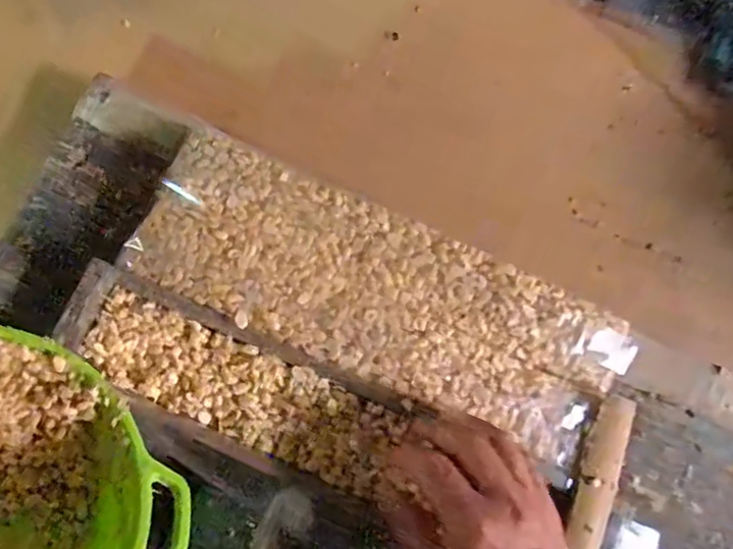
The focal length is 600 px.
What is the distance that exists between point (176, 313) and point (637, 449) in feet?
1.236

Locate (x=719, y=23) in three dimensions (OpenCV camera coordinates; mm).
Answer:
(333, -242, 634)

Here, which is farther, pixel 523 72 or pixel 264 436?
pixel 523 72

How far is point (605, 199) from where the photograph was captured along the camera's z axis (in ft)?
1.996

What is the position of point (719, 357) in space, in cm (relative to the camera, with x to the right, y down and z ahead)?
(28.8, 6.9, 55.5)

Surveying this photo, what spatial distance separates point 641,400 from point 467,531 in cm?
23.1

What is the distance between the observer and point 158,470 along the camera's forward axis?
34.7 cm

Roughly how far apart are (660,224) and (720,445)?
0.200 metres

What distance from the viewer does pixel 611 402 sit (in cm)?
47.3

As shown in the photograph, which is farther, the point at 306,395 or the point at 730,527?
the point at 730,527

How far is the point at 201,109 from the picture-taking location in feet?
1.731

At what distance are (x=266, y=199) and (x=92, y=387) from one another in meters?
0.184

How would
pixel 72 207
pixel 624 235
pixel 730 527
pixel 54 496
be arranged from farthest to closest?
pixel 624 235 > pixel 730 527 > pixel 72 207 > pixel 54 496

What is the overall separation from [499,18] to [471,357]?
0.363m

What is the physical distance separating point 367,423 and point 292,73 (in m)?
0.329

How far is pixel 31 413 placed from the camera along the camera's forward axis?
0.367m

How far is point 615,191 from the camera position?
2.010 ft

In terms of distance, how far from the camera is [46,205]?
0.440 metres

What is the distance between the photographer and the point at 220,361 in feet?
1.365

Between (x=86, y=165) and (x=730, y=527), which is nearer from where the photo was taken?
(x=86, y=165)

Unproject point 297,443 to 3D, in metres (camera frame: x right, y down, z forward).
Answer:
(-0.050, 0.118, 0.416)

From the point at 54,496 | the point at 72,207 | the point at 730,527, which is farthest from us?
the point at 730,527

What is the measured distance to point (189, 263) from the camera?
42.2cm
